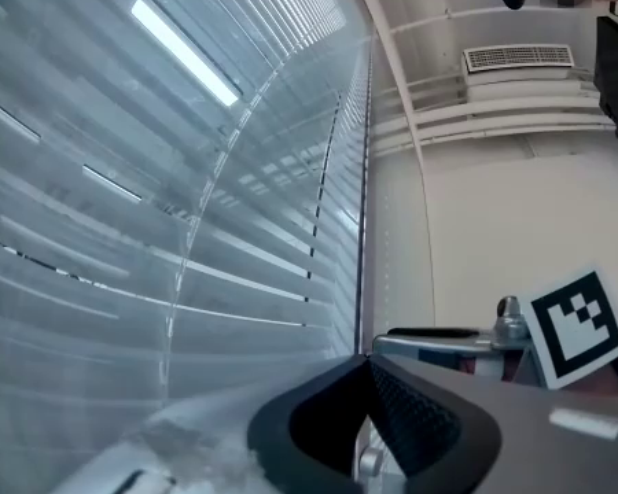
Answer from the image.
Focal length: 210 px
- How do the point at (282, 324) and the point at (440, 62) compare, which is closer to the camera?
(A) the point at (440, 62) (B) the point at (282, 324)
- B
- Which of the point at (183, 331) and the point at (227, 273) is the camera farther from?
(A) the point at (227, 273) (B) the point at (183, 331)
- A
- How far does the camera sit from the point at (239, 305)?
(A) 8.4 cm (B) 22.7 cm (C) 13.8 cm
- C
